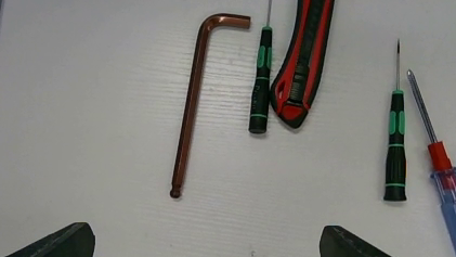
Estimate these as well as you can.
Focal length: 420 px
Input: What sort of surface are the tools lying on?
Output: A flat white surface
Input: What's the forward offset of the blue screwdriver at column 451, row 205 from the fingertips along the tool axis (inches)? Format: JSON
Output: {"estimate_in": 5.2}
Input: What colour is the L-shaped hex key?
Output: The hex key is a coppery brown.
Input: How far is it from the fingertips to the spot at column 307, row 41 (inches)? Format: JSON
Output: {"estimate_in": 10.9}
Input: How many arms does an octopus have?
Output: Eight
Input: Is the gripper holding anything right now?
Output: No, nothing
